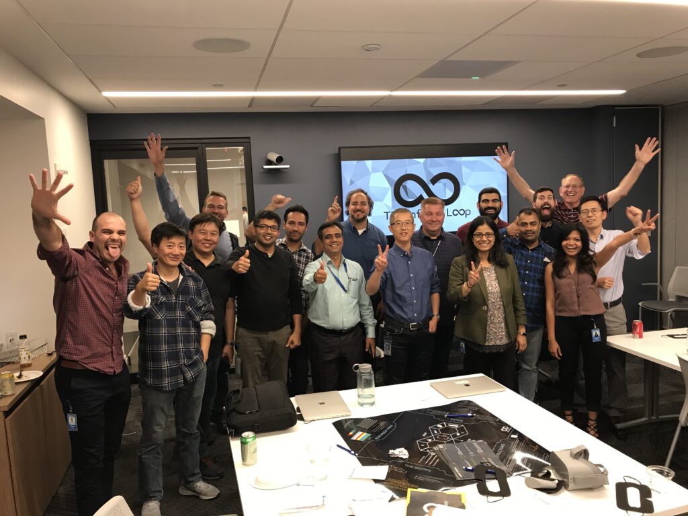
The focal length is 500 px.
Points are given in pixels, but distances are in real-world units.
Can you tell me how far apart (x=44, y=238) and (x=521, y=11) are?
2740 mm

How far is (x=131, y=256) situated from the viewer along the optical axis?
527cm

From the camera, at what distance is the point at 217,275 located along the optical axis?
310 centimetres

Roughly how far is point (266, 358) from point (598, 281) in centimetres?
245

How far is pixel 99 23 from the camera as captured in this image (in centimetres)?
269

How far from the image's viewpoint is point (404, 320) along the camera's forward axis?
3445mm

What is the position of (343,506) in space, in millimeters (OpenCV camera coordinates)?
(-1, 829, 1654)

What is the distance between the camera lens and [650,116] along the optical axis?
6262 mm

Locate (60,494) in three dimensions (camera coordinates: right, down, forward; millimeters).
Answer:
(-1796, 1498, 3150)

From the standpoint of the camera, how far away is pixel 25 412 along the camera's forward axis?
2768 millimetres

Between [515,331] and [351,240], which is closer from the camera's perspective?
[515,331]

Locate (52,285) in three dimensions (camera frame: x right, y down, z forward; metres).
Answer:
(-2.23, 0.21, 3.79)

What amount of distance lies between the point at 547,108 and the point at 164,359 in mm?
5533

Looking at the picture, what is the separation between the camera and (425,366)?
11.7ft

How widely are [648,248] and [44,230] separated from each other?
3883 mm

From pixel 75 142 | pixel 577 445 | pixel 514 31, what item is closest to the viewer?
pixel 577 445

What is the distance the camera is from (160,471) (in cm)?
273

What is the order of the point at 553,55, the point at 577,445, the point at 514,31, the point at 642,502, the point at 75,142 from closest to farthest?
the point at 642,502 → the point at 577,445 → the point at 514,31 → the point at 553,55 → the point at 75,142

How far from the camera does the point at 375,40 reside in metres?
3.19

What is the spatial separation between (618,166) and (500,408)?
16.5 feet

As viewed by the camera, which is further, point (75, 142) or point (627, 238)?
point (75, 142)

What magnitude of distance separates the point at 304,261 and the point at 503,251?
1.45 meters
